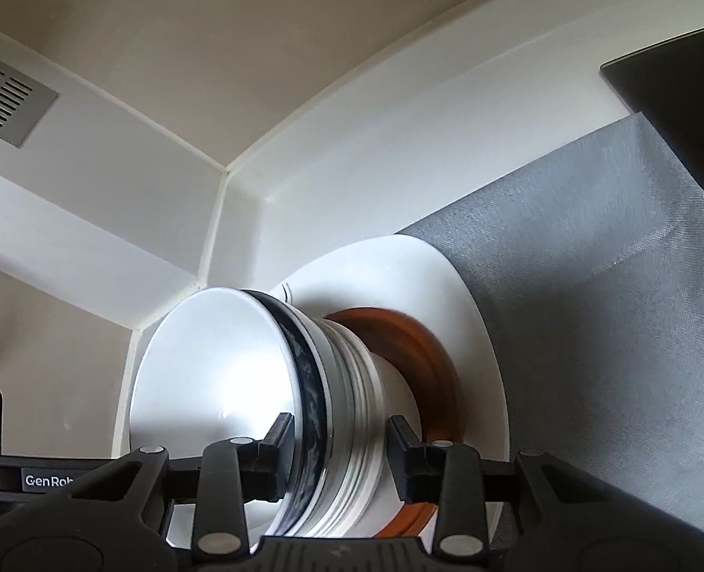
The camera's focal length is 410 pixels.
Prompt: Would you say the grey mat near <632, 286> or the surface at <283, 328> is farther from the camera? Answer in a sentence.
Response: Of the grey mat near <632, 286> and the surface at <283, 328>, the one with the larger depth is the grey mat near <632, 286>.

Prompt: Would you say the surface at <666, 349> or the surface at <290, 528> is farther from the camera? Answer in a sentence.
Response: Of the surface at <666, 349> and the surface at <290, 528>, the one with the larger depth is the surface at <666, 349>.

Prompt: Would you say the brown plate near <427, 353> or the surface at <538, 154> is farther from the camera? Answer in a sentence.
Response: Of the brown plate near <427, 353> and the surface at <538, 154>, the one with the larger depth is the surface at <538, 154>.

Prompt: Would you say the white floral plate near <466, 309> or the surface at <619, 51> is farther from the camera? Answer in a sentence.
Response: Of the white floral plate near <466, 309> and the surface at <619, 51>, the one with the larger depth is the surface at <619, 51>.

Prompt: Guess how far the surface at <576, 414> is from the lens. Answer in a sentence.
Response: Seen from the camera, the surface at <576, 414> lies at a depth of 0.165 metres.

